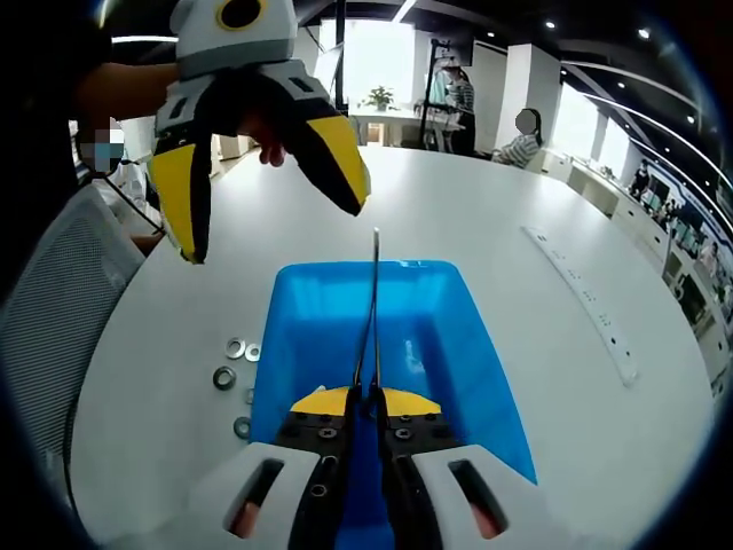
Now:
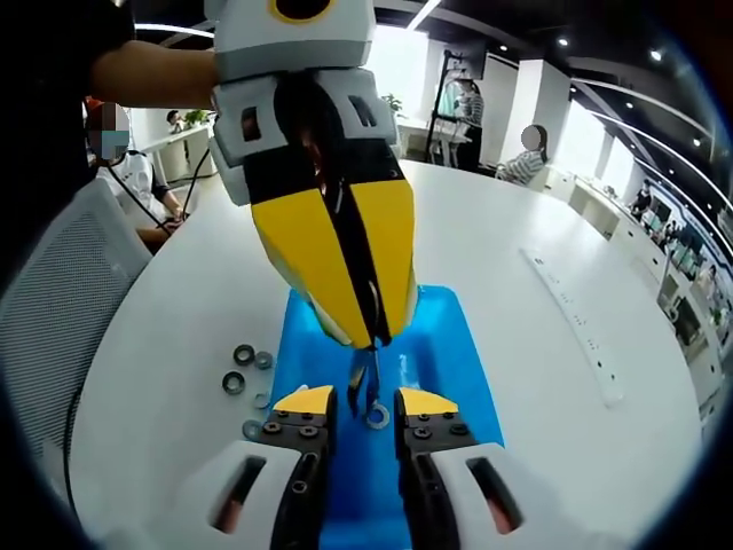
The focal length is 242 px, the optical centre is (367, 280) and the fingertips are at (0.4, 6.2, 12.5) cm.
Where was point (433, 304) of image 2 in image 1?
[434, 280]
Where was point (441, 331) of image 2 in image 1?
[445, 310]
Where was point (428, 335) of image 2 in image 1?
[432, 315]
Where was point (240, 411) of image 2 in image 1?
[231, 407]
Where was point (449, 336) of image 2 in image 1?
[454, 314]
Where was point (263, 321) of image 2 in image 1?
[254, 312]
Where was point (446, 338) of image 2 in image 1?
[451, 317]
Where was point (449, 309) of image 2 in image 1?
[452, 286]
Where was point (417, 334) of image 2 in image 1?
[419, 314]
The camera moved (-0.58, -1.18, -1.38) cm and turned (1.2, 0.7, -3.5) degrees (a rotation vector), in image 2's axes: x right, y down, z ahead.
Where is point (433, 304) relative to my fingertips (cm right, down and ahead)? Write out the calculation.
Same point in image 1: (434, 280)
Lens distortion: small
With the camera's turn undone = (434, 280) rotated by (-1.2, -0.7, 3.5) degrees = (431, 289)
Parallax in y = 289 − 304 = -15 px
Pixels from centre = 289 − 280 = 9 px
Depth = (focal length × move down − pixels from centre × move ahead) ÷ parallax = (242 × (-1.18) − 9 × (-1.38)) ÷ (-15) = (-285.56 − (-12.42)) ÷ (-15) = -273.14 ÷ (-15) = 18.2 cm
Right of the camera = (x − centre x) × depth ÷ focal length = (433 − 367) × 18.2 ÷ 242 = 5.0 cm
Down from the camera = (y − centre y) × depth ÷ focal length = (304 − 280) × 18.2 ÷ 242 = 1.8 cm
From the fingertips = (right, down, depth) − fingertips = (5.0, 1.8, 18.2) − (0.4, 6.2, 12.5) = (4.6, -4.4, 5.7) cm
Would closing now pinch that exact spot? no
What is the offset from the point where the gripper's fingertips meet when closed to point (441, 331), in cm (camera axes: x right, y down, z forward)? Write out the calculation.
Same point in image 1: (445, 310)
Lens distortion: too large to triangulate
Depth ≈ 18.2 cm
Right of the camera ≈ 5.8 cm
Down from the camera ≈ 4.1 cm
From the fingertips = (right, down, depth) − fingertips = (5.8, 4.1, 18.2) − (0.4, 6.2, 12.5) = (5.4, -2.1, 5.7) cm
Would closing now pinch that exact spot? no
